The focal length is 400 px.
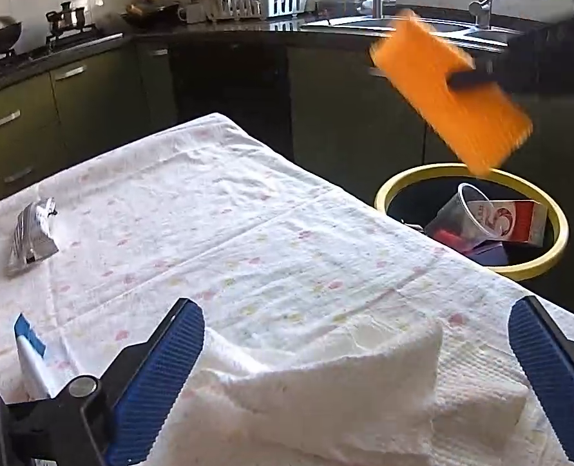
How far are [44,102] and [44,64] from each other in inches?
5.80

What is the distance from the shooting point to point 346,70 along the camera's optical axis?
2.852ft

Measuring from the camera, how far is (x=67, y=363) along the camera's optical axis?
0.760 feet

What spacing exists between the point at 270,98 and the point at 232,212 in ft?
2.613

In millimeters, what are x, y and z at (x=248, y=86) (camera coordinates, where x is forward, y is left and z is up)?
(1119, 122, 430)

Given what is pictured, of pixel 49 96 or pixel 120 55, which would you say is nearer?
pixel 49 96

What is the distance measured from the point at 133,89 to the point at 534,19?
1553 mm

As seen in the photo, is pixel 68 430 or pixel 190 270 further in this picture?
pixel 190 270

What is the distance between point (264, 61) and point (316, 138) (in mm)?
267

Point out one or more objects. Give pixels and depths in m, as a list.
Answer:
- yellow-rimmed trash bin (555, 253): 0.333 m
- crumpled silver wrapper (31, 228): 0.326 m
- sink counter (339, 27): 0.892 m
- folded white paper towel (355, 408): 0.171 m
- sleeve (452, 99): 0.260 m
- white flowered cloth (239, 244): 0.328 m

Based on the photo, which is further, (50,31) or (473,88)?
(50,31)

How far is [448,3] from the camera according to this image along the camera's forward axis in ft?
3.600

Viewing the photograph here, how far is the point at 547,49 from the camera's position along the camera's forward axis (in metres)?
0.174

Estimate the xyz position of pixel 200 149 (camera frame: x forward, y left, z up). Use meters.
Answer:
(0.490, 0.113, 0.103)

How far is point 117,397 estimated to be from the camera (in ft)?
0.250

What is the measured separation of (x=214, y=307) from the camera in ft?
0.891

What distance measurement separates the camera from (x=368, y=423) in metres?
0.171

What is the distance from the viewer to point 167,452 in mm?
183
